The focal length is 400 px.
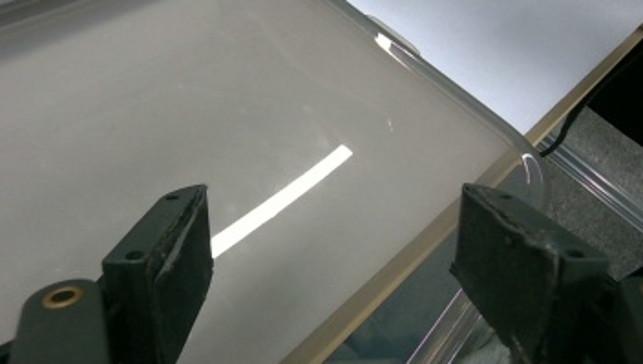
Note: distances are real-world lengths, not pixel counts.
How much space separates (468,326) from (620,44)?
0.830ft

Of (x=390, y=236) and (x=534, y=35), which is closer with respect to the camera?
(x=390, y=236)

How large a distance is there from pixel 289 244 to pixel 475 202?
0.263ft

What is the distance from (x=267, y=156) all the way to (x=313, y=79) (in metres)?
0.054

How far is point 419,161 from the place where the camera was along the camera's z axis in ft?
0.618

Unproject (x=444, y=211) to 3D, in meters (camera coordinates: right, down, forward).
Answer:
(0.054, 0.013, 0.176)

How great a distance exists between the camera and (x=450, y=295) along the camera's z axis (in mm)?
156

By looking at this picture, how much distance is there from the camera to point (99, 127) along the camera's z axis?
0.158 metres

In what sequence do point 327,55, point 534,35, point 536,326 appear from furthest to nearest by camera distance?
1. point 534,35
2. point 327,55
3. point 536,326

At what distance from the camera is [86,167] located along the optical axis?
14.8 centimetres

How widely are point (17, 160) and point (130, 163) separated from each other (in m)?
0.041

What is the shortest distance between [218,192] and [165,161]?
0.026 m

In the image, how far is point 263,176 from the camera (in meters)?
0.164

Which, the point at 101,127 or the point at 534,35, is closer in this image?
the point at 101,127

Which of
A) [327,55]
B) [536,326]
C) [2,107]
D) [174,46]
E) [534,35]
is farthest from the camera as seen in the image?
[534,35]

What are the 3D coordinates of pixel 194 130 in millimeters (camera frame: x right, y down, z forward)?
(-55, -22, 168)

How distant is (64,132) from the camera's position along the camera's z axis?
153 millimetres

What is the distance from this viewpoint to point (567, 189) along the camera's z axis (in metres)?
1.108

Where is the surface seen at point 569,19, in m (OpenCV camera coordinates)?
(0.177, -0.116, 0.289)

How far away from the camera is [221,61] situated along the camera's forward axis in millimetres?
193

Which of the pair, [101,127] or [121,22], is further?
[121,22]

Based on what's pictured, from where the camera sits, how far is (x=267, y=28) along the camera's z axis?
212mm

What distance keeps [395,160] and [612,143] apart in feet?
4.310
